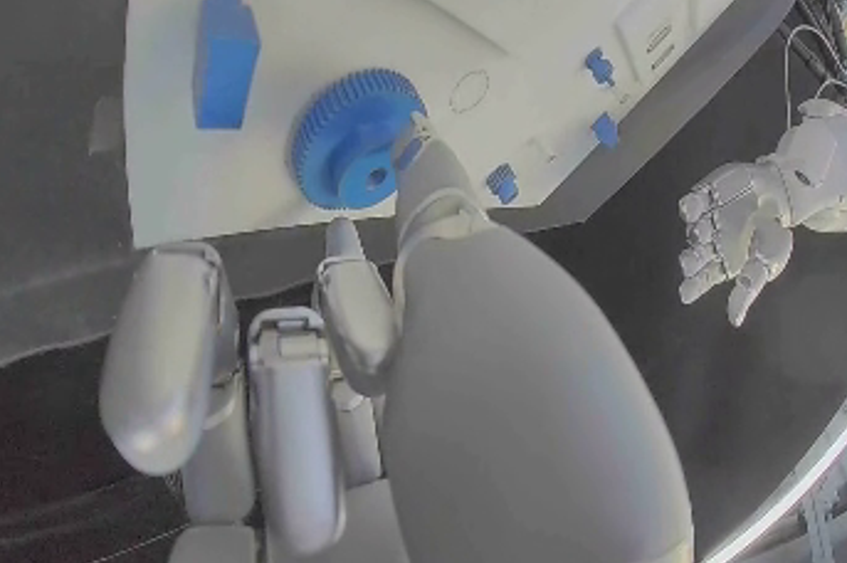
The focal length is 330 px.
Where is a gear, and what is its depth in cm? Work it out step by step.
Position in the image: (351, 149)
Edge pixels: (324, 210), (378, 70)
Span in pixels = √((378 − 324)² + (210 − 70)²) = 150 px
True span ≈ 5.5 cm
Depth = focal length × true span ÷ span in pixels = 330 × 5.5 ÷ 150 = 12.1 cm
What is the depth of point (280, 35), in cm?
8.4
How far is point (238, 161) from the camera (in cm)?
11.1
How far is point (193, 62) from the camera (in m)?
0.073
